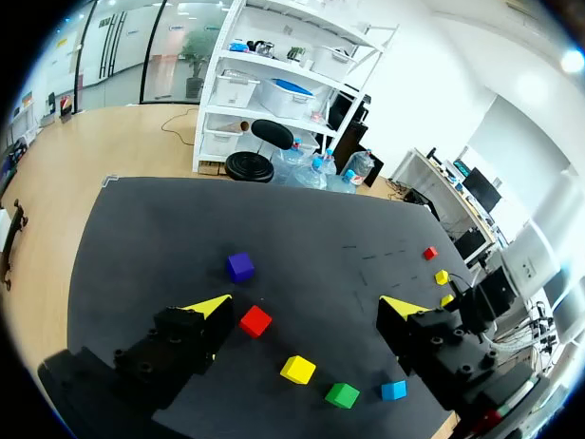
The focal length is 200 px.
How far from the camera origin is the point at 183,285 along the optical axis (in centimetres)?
24.1

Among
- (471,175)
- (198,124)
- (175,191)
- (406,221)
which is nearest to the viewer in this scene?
(175,191)

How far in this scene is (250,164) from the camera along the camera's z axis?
1.201 metres

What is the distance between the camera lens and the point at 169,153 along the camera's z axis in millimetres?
1499

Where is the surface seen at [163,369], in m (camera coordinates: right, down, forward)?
(-0.042, 0.047, 0.040)

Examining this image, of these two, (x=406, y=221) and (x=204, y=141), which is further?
(x=204, y=141)

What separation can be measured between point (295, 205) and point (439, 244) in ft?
1.933

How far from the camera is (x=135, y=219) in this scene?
0.267 meters

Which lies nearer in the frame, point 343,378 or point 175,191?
point 343,378

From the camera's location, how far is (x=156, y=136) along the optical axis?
5.212 feet

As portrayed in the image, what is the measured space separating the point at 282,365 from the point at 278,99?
1.459 metres

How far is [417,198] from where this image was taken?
90.47 inches

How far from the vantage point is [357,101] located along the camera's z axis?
1.344m

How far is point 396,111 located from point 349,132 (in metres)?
0.975

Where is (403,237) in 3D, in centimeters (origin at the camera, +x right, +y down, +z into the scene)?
(33.1, 5.1, 53.4)

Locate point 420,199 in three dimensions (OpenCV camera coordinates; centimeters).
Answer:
(174.9, -29.6, 234.1)

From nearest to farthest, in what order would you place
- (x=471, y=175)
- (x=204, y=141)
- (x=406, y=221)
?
(x=406, y=221) < (x=204, y=141) < (x=471, y=175)

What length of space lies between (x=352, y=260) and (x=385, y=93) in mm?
2320

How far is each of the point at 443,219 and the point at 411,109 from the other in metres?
1.773

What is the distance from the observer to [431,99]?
5.980ft

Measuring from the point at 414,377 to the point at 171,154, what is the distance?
2.033 metres

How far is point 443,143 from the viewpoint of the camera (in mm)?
2320

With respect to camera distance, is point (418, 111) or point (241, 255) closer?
point (241, 255)
